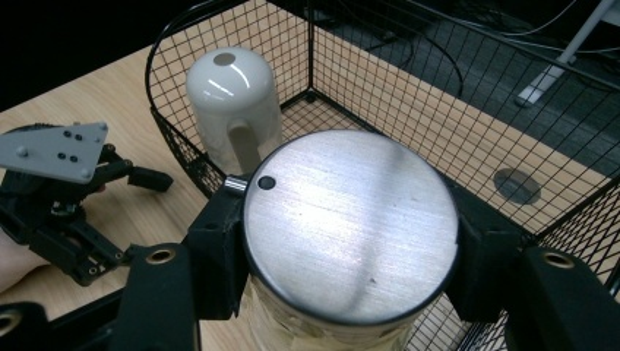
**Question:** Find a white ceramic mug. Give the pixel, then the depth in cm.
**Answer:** x=236, y=110, 19.7 centimeters

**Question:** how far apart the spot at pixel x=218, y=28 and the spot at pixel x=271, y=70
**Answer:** ~41.5 centimeters

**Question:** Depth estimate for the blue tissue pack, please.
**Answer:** I'd need a view that shows the blue tissue pack, and this one doesn't.

